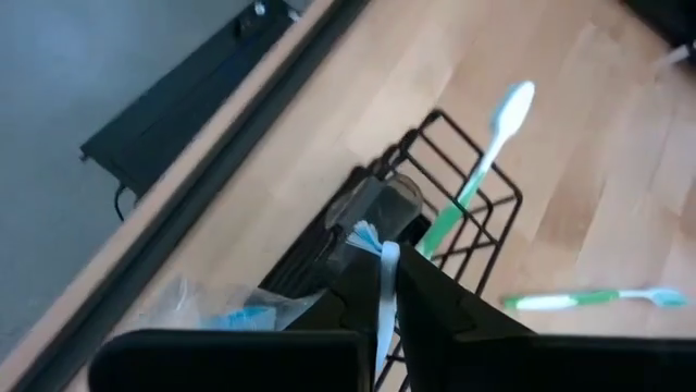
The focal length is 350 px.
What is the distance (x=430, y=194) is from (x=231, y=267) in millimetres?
167

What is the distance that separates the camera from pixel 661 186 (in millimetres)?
364

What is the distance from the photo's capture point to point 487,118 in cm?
32.5

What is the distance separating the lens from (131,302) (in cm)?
22.3

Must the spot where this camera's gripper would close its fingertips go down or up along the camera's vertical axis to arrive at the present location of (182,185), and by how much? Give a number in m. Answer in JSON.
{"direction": "up", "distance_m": 0.029}

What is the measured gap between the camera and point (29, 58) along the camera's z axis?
1.01 metres

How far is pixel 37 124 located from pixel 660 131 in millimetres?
1378

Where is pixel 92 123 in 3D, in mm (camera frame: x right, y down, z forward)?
(-761, -223, 1025)

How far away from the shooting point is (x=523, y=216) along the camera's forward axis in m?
0.32

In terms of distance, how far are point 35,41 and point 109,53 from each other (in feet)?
0.62

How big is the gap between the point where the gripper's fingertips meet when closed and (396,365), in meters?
0.19

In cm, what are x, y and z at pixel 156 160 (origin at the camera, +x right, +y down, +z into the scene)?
(-32.7, -6.5, 58.6)

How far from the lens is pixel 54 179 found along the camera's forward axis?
97.4 centimetres

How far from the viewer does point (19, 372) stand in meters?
0.20

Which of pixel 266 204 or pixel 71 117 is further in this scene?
pixel 71 117

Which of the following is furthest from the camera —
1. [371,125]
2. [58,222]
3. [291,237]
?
[58,222]

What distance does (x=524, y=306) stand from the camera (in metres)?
0.30

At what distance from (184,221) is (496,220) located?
0.25 m

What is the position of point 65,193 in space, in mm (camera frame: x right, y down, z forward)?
(-799, -17, 974)

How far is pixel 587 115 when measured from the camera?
0.36 m

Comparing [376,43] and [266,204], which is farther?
[376,43]

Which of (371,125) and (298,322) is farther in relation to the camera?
(371,125)

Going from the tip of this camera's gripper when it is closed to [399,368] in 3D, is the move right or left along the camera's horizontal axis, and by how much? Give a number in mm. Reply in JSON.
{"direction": "right", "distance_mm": 26}

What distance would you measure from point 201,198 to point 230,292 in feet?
0.22

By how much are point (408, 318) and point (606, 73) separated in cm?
42.6

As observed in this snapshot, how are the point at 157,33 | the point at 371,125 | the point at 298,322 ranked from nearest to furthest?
the point at 298,322 → the point at 371,125 → the point at 157,33

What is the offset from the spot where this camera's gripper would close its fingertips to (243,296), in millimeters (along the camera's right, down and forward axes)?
(-86, 49, 136)
